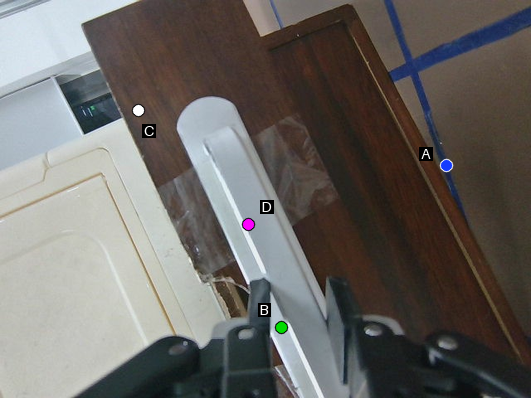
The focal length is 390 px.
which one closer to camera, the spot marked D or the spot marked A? the spot marked D
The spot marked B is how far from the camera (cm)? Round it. 16 cm
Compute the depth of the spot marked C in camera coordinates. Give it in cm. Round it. 17 cm
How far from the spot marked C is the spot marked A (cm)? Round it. 24 cm
